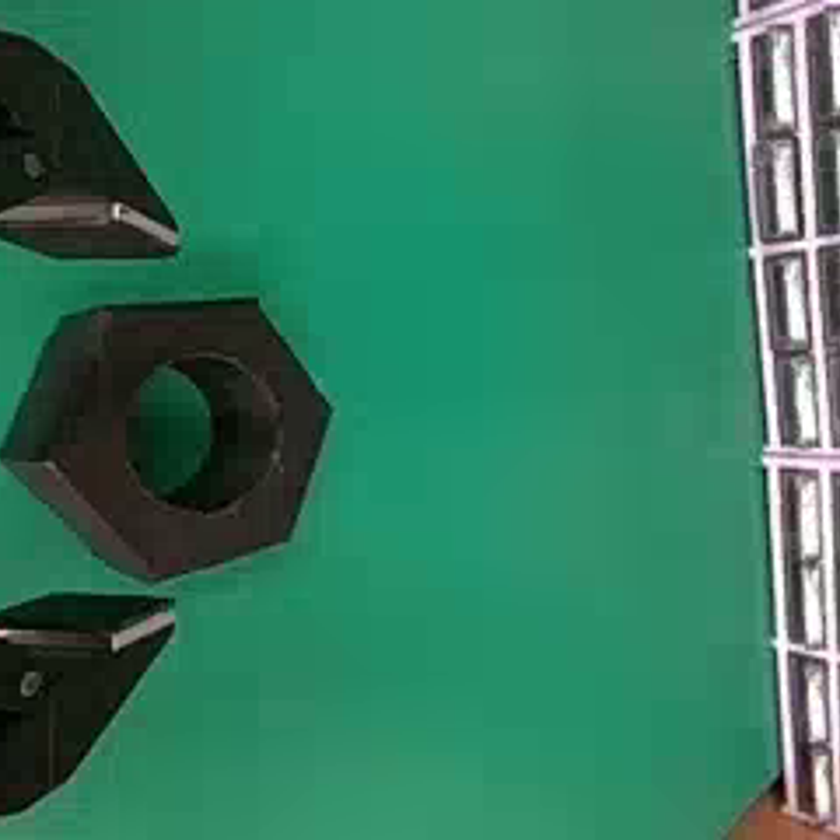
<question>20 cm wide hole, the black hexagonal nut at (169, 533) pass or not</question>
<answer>Yes</answer>
